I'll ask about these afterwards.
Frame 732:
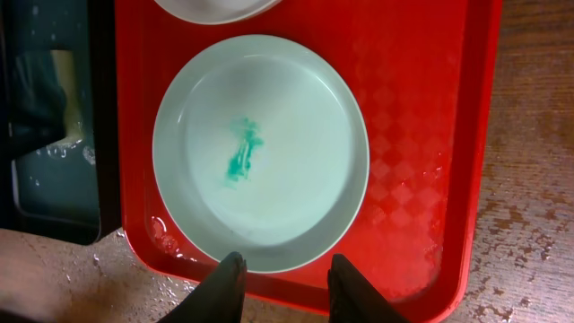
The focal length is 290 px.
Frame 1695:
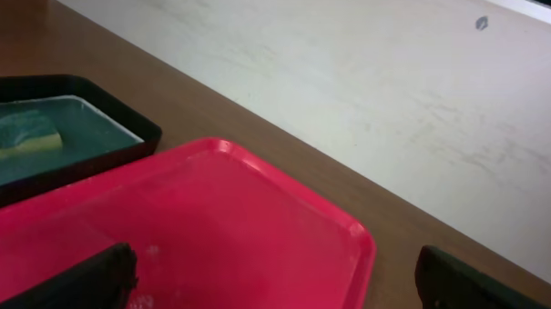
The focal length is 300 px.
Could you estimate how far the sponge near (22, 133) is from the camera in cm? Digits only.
31.5
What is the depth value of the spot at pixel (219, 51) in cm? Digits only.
68.7
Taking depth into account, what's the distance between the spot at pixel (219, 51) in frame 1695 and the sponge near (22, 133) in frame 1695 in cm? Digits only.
45.5
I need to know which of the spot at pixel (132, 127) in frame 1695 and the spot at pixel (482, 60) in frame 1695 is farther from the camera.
spot at pixel (482, 60) in frame 1695
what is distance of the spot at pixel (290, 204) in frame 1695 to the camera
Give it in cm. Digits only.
43.4
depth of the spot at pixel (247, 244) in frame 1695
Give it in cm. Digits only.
33.9
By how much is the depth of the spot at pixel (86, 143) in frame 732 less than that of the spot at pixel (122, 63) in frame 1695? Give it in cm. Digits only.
33.6
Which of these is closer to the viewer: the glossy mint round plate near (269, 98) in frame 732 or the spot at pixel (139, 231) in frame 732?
glossy mint round plate near (269, 98) in frame 732
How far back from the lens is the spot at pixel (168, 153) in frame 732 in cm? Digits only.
27.1
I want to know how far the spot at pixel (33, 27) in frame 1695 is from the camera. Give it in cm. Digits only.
62.1
